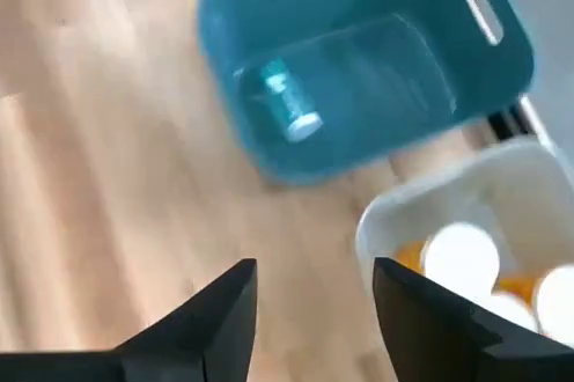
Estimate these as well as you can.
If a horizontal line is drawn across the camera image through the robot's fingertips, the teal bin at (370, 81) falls above it.
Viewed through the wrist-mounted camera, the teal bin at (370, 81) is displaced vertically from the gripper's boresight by 45mm up.
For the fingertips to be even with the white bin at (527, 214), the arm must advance 151mm.
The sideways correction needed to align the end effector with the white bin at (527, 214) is 161mm to the right.
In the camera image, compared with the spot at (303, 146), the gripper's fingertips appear lower.
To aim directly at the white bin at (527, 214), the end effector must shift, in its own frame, down.
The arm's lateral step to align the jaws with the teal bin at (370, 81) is 60mm to the right.
